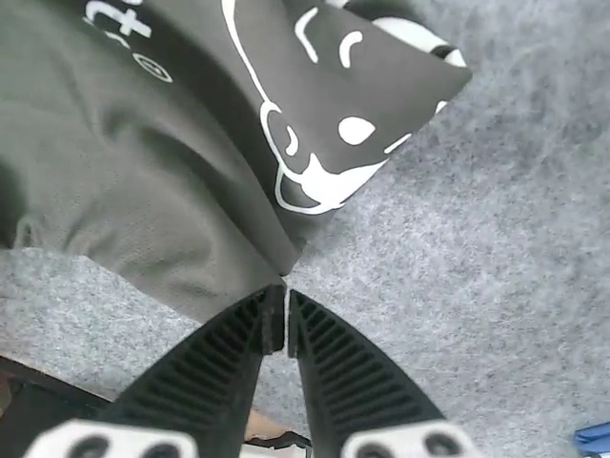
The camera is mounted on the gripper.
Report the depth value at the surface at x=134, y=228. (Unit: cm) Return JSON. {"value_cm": 17.5}
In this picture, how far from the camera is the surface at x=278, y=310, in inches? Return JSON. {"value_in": 4.8}
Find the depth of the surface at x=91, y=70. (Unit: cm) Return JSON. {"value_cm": 14.3}
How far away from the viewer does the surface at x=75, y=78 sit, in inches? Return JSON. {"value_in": 5.8}
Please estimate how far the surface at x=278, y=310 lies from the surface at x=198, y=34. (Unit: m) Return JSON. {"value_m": 0.092}
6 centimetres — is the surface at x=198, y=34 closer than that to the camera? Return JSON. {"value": false}
